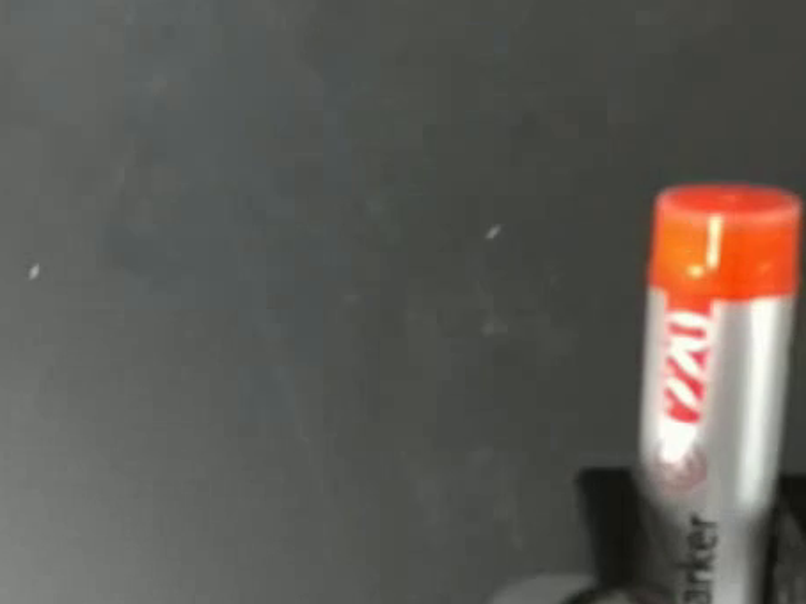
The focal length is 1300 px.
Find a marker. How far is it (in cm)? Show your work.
Location: (721, 269)
Edge pixels: (641, 448), (777, 461)
Apparent size = √((777 − 641)² + (461 − 448)²) = 137 px
True size ≈ 1.6 cm
Distance = focal length × true size ÷ apparent size = 1300 × 1.6 ÷ 137 = 15.2 cm
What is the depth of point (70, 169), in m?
0.25
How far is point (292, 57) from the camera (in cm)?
24.8
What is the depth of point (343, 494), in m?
0.26
